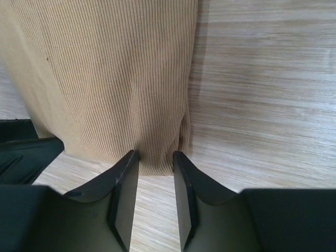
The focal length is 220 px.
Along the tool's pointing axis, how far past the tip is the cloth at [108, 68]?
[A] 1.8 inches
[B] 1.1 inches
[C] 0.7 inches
B
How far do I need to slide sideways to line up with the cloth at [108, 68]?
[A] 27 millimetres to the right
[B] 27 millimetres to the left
B
